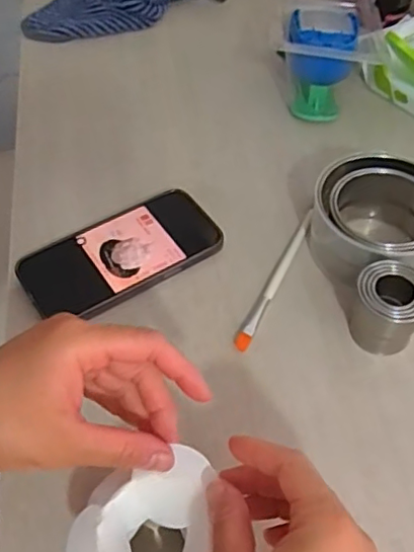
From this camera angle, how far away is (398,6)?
69.8cm

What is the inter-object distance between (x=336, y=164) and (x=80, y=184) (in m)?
0.231

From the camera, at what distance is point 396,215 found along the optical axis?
0.517 m

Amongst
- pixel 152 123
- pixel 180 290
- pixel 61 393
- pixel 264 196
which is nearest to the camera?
pixel 61 393

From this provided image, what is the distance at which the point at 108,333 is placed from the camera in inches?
12.34

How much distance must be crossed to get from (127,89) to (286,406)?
399 mm

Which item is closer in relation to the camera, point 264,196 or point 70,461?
point 70,461

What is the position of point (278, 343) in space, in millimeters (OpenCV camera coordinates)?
(55, 52, 452)

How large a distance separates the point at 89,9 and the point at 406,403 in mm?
573

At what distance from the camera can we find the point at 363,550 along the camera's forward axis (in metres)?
0.262

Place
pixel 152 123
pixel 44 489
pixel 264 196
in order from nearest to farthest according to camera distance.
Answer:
pixel 44 489 → pixel 264 196 → pixel 152 123

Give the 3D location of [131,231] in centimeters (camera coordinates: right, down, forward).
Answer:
(-6.3, -3.6, 51.0)

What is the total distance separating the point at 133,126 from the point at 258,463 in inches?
16.30

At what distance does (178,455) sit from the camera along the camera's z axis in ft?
1.100

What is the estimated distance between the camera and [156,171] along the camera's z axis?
0.578 m

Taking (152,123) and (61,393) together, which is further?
(152,123)

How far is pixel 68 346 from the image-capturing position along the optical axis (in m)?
0.306

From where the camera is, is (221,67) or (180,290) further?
(221,67)

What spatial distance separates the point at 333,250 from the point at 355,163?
0.245 feet

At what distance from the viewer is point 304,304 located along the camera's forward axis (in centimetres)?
47.6

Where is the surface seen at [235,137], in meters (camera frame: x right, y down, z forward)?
(0.029, -0.138, 0.614)

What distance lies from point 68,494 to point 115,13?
54.1 cm

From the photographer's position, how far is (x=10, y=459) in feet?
0.997
